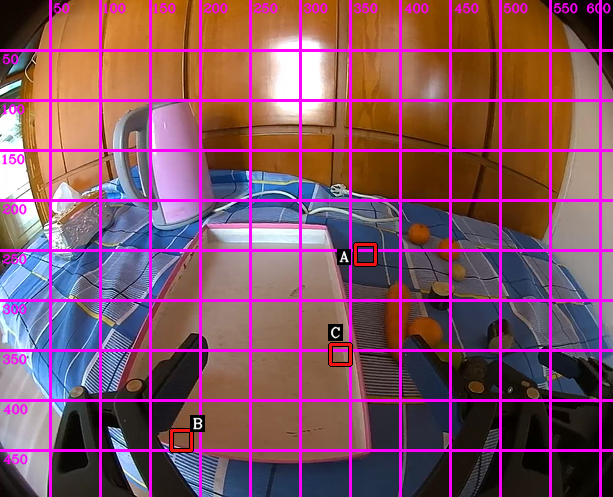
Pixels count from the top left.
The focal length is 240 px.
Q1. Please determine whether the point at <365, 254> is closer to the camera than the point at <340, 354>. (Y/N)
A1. N

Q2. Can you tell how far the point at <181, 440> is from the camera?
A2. Around 12 centimetres

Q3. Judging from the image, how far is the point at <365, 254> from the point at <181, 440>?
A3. Around 32 centimetres

